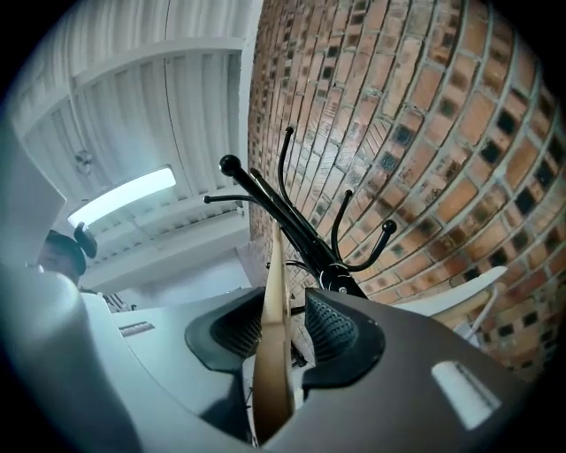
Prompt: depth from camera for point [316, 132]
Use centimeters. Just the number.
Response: 41.8

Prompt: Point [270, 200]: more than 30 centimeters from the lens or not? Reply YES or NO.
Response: NO

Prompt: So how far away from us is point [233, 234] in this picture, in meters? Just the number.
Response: 1.804

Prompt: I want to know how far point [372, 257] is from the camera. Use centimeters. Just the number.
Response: 17.5

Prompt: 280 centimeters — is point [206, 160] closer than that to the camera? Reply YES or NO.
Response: YES

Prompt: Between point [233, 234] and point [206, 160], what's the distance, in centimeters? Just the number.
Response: 101.9

